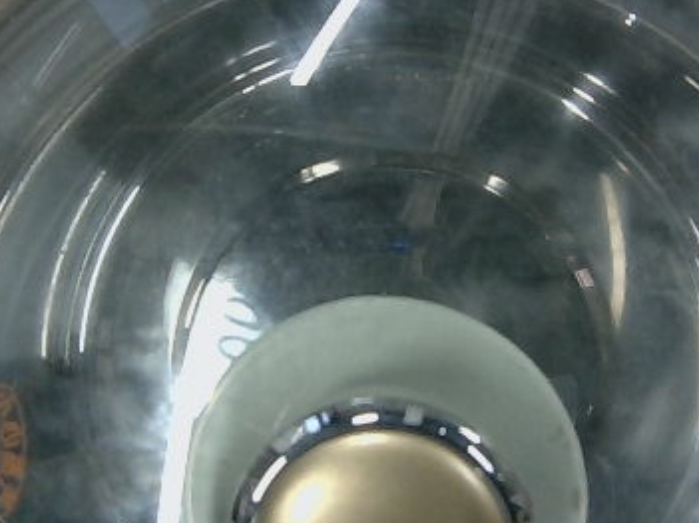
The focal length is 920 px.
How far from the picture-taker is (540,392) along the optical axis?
0.159m

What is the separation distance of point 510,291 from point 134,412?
0.115 m

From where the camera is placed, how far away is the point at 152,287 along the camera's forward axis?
0.819ft

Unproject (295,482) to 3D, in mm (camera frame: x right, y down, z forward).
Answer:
(-8, 32, 134)

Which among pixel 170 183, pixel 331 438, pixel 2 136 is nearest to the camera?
pixel 331 438

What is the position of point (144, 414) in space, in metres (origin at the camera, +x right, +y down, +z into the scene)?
(-0.053, 0.040, 0.238)

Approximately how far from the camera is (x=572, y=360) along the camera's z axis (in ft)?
0.891

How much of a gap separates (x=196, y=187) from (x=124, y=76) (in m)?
0.046

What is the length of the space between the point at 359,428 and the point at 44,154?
0.112m

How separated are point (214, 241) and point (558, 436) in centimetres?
12.7

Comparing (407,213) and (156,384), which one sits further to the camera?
(407,213)

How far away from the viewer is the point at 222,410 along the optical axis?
0.155m

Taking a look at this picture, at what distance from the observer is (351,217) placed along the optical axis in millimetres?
274

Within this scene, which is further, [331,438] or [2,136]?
[2,136]

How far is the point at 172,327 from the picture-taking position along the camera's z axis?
0.825 ft

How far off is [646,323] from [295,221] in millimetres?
103

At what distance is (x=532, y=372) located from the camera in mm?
159

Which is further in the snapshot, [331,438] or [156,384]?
[156,384]

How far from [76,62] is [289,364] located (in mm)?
91

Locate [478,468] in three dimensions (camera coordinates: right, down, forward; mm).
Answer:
(19, 30, 134)

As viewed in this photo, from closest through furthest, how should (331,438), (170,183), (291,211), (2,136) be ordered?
(331,438) → (2,136) → (170,183) → (291,211)

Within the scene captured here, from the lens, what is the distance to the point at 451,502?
13.3 centimetres

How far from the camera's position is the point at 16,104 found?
19.7 cm
